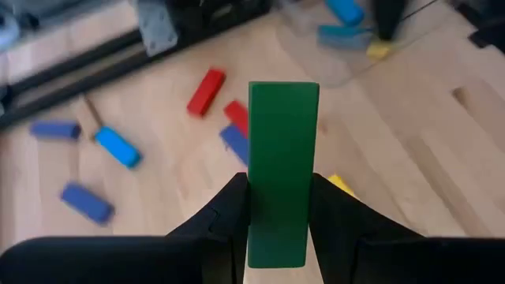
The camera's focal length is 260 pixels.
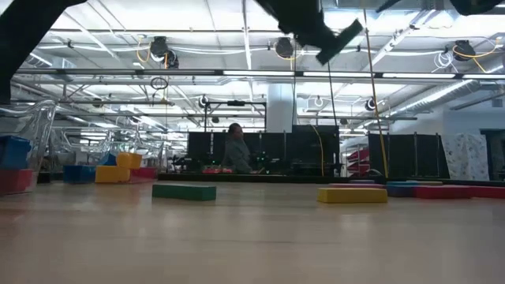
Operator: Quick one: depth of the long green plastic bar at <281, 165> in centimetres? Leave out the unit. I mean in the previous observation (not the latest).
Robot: 9
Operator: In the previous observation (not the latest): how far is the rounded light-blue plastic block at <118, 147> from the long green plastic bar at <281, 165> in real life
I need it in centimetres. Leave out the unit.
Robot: 33
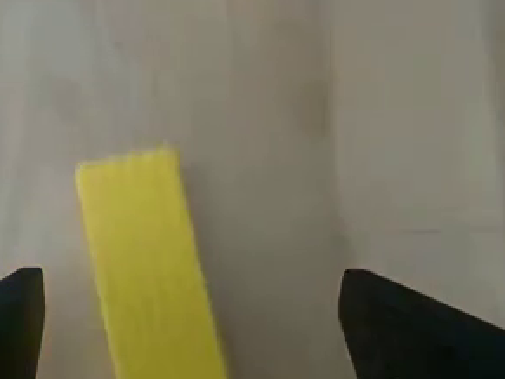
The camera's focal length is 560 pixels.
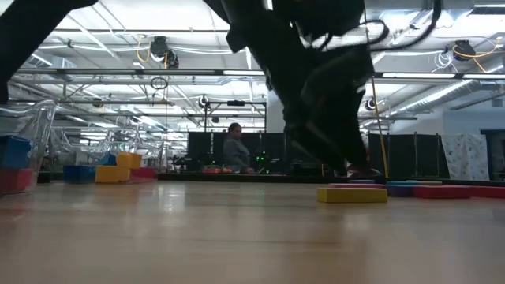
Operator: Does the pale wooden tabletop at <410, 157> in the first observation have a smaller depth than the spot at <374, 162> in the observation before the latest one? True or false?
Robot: False.
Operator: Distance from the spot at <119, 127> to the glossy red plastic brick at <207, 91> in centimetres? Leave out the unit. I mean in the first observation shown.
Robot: 15
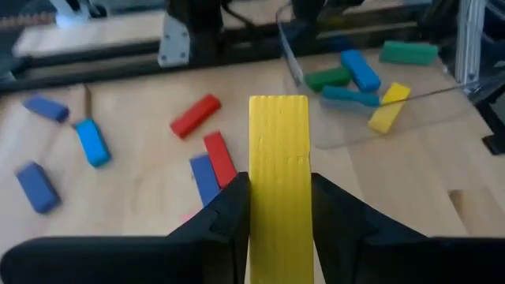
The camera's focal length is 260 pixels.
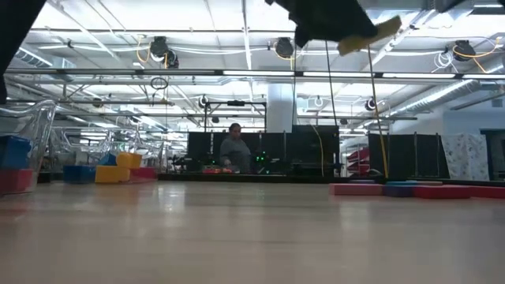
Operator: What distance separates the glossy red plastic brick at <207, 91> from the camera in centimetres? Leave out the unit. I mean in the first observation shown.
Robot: 37
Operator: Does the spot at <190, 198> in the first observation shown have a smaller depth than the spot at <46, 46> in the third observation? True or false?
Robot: False.
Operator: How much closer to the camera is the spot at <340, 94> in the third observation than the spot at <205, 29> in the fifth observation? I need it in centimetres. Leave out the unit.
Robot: 21
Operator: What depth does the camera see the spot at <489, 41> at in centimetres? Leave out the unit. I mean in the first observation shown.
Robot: 34
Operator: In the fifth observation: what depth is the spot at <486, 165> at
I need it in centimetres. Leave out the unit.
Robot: 30
